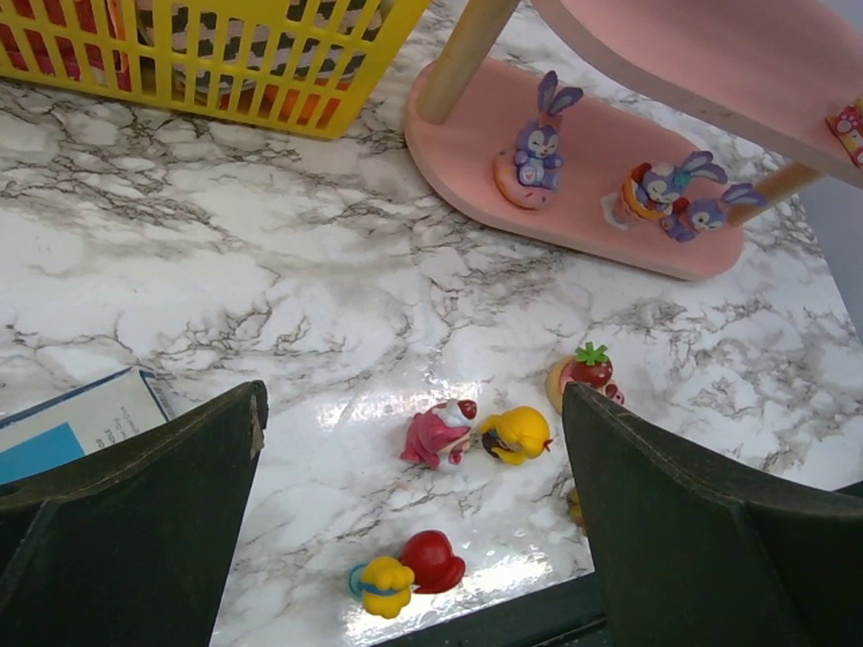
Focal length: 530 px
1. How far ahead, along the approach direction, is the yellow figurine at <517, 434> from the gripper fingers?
9.4 cm or so.
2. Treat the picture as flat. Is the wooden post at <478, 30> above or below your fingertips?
In the picture, the wooden post at <478, 30> is above the fingertips.
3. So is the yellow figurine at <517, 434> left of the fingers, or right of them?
It's right for the yellow figurine at <517, 434>.
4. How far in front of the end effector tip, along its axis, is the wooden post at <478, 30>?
About 30.5 cm, forward only.
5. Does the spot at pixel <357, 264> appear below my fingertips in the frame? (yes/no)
No.
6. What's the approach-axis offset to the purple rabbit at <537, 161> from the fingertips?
About 30.7 cm.
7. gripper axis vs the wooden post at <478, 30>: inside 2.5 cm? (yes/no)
no
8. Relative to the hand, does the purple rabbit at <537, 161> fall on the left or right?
Right, no doubt.
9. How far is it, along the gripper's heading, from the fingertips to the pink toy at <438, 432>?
8.3 cm forward.
